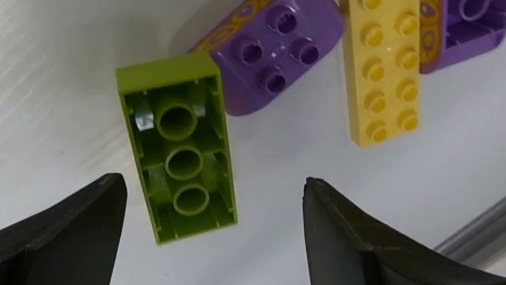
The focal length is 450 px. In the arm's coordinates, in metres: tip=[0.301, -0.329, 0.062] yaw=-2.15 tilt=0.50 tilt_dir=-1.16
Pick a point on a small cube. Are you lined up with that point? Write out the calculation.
Small cube: pixel (171, 99)
Going straight down, the gripper lands at: (202, 175)
Error right in the image ~ -0.009 m
Error up in the image ~ 0.029 m
Image right, in the arm's axes = (cos(yaw), sin(yaw)) = (cos(-2.15), sin(-2.15)) = (-0.547, -0.837)
Image up, in the arm's axes = (-sin(yaw), cos(yaw)) = (0.837, -0.547)
Move = error right * image right + error up * image up = -0.009 * (-0.547, -0.837) + 0.029 * (0.837, -0.547) = (0.029, -0.008) m
New position = tip + move = (0.301, -0.329) + (0.029, -0.008) = (0.330, -0.337) m
Distance to move = sqrt(0.029**2 + (-0.008)**2) = 0.030 m
Lined up (within 0.02 m)? 0.030 >= 0.02, so no
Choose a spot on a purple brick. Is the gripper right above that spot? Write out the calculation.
Purple brick: pixel (290, 23)
Going straight down, the gripper lands at: (202, 175)
Error right in the image ~ 0.038 m
Error up in the image ~ 0.045 m
Image right, in the arm's axes = (cos(yaw), sin(yaw)) = (cos(-2.15), sin(-2.15)) = (-0.547, -0.837)
Image up, in the arm's axes = (-sin(yaw), cos(yaw)) = (0.837, -0.547)
Move = error right * image right + error up * image up = 0.038 * (-0.547, -0.837) + 0.045 * (0.837, -0.547) = (0.017, -0.056) m
New position = tip + move = (0.301, -0.329) + (0.017, -0.056) = (0.318, -0.385) m
Distance to move = sqrt(0.017**2 + (-0.056)**2) = 0.059 m
Lined up (within 0.02 m)? 0.059 >= 0.02, so no
